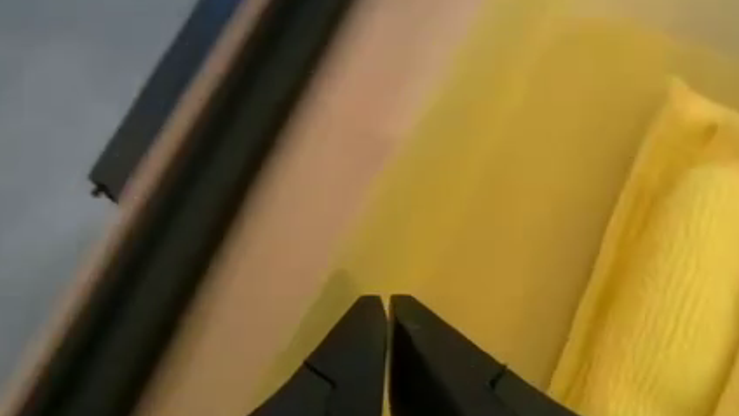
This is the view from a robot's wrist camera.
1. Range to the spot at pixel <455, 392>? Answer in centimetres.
The camera is 6.6cm from the spot at pixel <455, 392>.
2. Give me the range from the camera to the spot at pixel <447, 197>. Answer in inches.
That's 6.1in.
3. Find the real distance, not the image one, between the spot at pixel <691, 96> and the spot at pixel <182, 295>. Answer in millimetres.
That's roughly 148mm.
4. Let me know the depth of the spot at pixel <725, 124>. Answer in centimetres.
I'd say 15.9cm.
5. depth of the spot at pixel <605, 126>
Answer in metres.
0.163m from the camera.
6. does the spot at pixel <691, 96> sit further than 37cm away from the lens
No
